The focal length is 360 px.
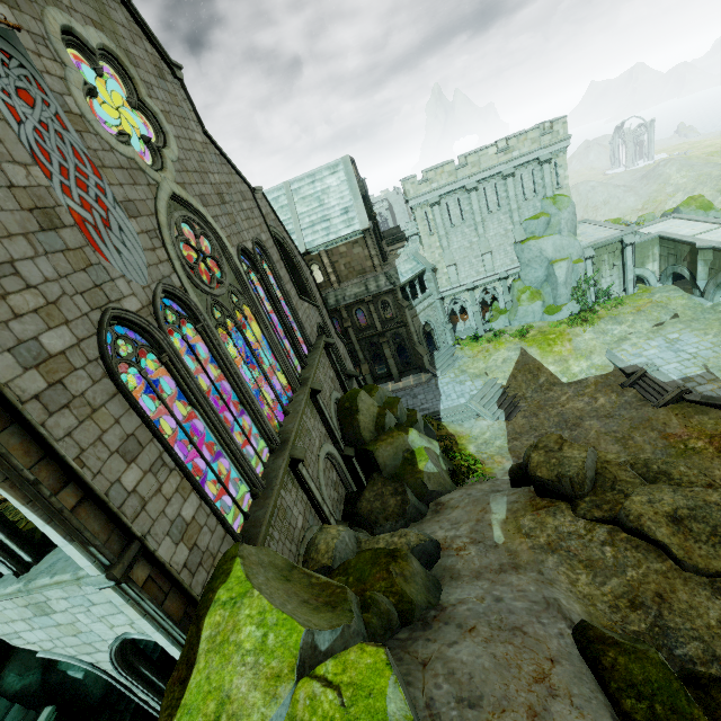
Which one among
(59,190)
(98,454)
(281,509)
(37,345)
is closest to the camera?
(37,345)

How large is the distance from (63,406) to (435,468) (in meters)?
16.7

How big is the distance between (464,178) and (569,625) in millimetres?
32232

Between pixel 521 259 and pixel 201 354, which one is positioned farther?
pixel 521 259

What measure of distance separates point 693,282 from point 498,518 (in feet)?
101

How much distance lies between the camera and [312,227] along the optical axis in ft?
106

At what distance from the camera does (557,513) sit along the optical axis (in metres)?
13.3

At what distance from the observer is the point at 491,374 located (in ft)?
104

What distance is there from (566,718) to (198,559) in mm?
7711

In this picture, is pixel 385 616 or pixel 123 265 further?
pixel 123 265

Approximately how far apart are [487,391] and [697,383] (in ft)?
43.0

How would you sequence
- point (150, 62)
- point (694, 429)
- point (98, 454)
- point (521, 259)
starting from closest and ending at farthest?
point (98, 454), point (150, 62), point (694, 429), point (521, 259)

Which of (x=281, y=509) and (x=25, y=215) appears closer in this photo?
(x=25, y=215)

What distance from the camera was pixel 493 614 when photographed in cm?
855

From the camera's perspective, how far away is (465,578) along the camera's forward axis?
35.7 feet

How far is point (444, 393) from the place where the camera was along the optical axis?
31938 millimetres

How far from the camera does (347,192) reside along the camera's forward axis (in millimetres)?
31984

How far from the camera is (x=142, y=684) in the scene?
9.26 m

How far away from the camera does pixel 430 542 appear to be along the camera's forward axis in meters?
12.7

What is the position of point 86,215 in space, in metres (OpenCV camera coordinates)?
(-6.34, -3.34, 8.33)

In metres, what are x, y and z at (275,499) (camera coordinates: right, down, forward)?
(-2.73, 4.46, 11.56)

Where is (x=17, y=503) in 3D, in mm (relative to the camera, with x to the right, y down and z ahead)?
(-5583, 2319, 5867)

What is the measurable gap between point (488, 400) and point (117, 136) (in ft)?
90.0
